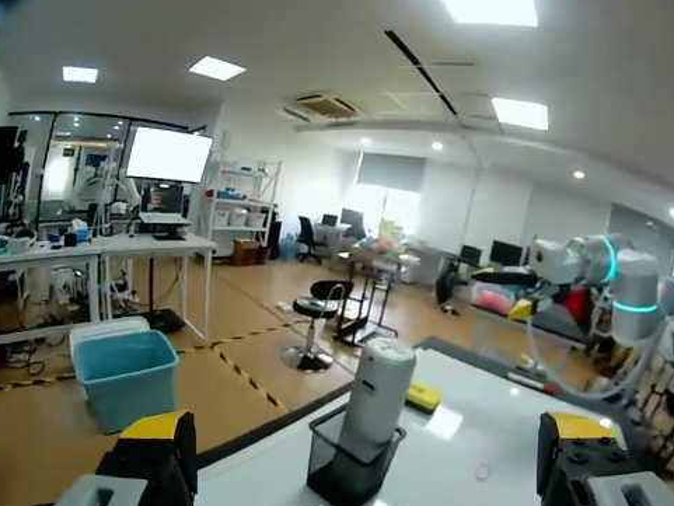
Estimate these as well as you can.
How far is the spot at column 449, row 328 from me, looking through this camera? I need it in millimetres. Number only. 3264
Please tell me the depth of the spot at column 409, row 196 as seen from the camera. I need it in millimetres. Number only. 5117
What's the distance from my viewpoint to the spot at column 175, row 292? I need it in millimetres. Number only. 2925
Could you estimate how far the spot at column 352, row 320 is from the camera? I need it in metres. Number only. 2.654
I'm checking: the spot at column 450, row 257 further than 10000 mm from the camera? No.
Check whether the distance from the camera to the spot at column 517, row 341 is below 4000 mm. Yes.
